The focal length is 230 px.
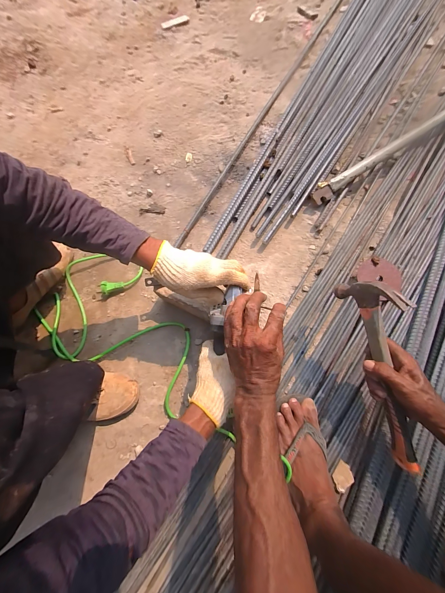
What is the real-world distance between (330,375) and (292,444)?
16.7 cm

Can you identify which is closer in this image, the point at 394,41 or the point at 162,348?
the point at 162,348

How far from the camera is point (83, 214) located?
1.044ft

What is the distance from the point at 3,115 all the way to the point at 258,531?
1.19 m

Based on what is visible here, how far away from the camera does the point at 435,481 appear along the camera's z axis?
1.566ft

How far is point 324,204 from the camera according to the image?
62.8cm

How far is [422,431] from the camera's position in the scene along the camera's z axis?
482 millimetres

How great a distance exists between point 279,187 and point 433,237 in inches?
16.58

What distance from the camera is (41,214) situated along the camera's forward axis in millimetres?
299

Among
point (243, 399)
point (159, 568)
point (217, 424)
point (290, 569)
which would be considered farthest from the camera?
point (159, 568)

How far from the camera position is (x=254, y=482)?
0.25 m

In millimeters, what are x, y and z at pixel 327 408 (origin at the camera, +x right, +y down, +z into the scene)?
(225, 240, 499)

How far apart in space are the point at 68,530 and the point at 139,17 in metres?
1.41

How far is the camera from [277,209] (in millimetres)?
626

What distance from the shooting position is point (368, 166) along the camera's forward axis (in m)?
0.62

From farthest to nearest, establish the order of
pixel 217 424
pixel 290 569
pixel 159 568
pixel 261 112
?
1. pixel 261 112
2. pixel 159 568
3. pixel 217 424
4. pixel 290 569

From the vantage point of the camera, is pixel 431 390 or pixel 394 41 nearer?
pixel 431 390

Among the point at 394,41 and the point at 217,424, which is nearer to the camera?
the point at 217,424

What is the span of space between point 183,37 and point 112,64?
0.26 metres

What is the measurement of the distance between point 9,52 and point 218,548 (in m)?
1.54

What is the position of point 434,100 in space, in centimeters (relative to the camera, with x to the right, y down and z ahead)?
(71.3, -66.0, 78.2)

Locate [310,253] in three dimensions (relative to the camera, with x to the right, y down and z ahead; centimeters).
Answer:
(23.3, -11.4, 61.2)

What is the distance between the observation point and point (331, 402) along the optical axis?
498mm
